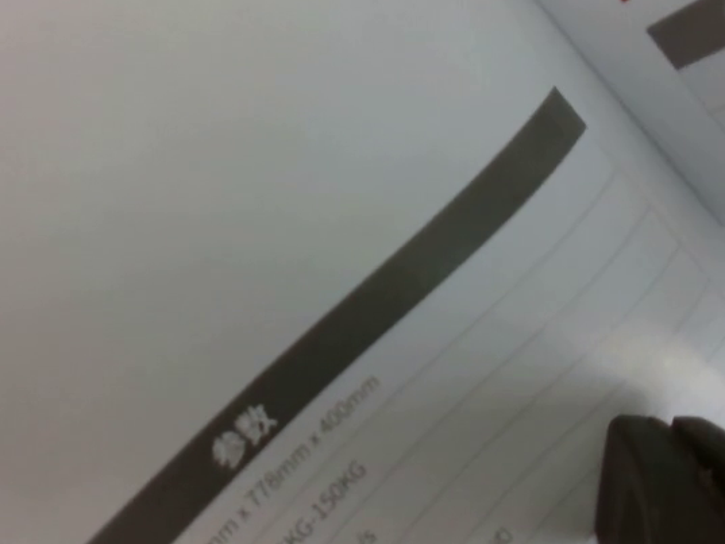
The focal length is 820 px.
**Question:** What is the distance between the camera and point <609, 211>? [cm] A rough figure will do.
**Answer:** Approximately 11cm

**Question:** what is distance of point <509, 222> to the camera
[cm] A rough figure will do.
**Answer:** Approximately 11cm

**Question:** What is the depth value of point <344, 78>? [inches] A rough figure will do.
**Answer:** Approximately 4in

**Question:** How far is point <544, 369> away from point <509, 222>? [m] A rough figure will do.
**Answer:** Approximately 0.02m

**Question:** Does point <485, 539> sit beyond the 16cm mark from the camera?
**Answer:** No

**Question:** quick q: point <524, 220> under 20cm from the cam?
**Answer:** Yes

